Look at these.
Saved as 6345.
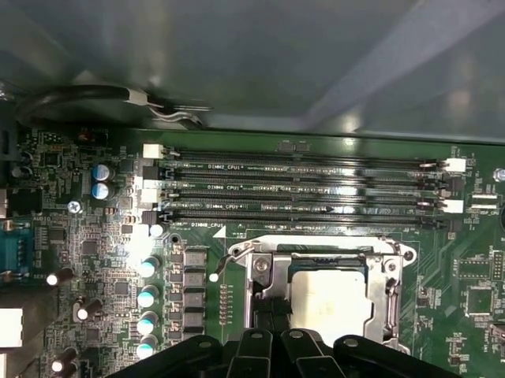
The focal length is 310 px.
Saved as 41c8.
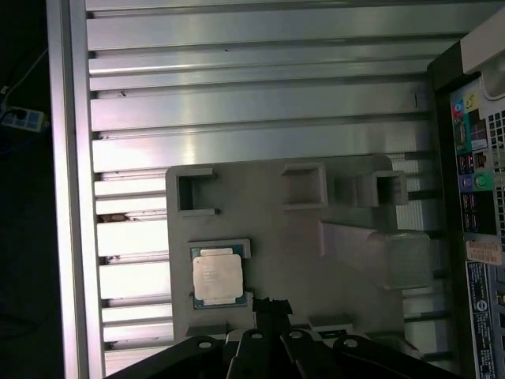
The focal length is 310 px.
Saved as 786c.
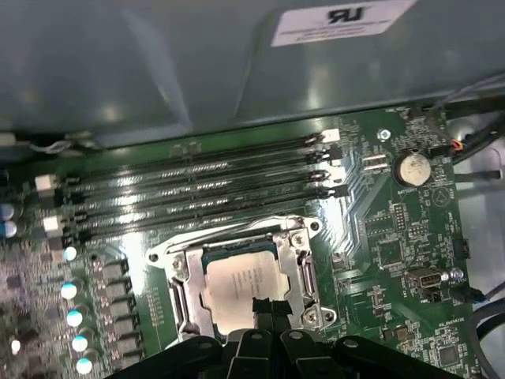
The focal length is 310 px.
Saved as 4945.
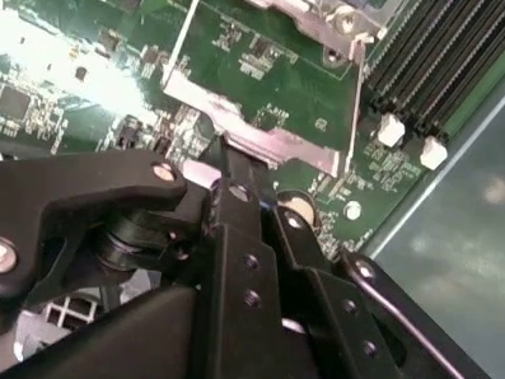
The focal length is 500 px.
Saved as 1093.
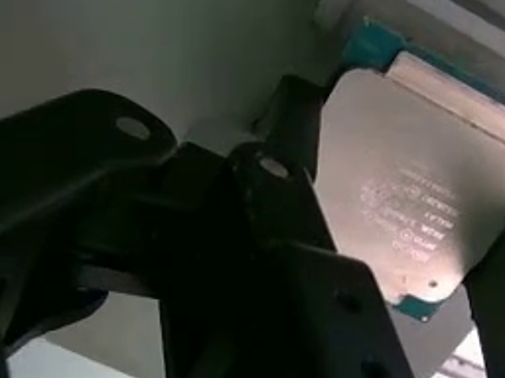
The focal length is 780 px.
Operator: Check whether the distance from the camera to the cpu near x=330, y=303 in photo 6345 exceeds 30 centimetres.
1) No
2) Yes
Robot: 1
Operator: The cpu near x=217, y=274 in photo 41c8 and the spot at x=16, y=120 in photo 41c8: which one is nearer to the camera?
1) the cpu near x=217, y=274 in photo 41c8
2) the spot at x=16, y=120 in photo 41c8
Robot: 1
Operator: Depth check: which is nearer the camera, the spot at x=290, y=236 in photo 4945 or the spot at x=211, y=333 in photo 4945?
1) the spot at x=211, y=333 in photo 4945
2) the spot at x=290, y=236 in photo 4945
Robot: 1
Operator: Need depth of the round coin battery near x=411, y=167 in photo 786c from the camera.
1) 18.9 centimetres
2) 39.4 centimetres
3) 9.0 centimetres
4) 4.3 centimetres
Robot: 1
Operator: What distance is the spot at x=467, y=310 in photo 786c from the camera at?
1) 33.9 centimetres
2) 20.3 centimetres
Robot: 2
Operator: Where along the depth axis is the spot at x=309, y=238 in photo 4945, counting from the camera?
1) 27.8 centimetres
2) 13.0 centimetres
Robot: 2
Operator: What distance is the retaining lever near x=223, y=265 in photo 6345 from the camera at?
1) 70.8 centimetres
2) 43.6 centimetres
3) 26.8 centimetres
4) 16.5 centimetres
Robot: 4
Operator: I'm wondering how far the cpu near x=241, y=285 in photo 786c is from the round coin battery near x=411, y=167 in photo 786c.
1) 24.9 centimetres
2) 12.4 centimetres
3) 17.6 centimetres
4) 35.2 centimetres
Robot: 2
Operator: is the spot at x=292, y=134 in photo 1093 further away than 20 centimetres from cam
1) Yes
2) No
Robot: 2
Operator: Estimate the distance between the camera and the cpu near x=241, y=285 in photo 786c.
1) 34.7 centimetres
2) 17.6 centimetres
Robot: 2
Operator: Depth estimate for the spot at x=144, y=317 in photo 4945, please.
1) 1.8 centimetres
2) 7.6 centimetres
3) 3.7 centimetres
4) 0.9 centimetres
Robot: 2
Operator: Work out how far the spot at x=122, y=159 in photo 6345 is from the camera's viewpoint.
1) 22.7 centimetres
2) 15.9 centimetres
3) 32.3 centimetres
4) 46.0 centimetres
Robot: 2
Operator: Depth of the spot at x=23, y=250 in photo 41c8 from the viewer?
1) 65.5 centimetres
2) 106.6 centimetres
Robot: 2
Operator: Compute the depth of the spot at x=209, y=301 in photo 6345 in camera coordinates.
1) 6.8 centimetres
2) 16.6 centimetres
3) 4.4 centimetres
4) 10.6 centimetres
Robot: 2
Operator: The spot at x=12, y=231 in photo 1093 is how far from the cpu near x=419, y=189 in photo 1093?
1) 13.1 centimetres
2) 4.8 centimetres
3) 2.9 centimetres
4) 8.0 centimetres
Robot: 4
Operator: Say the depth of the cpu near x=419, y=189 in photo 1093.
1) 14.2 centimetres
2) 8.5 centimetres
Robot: 1
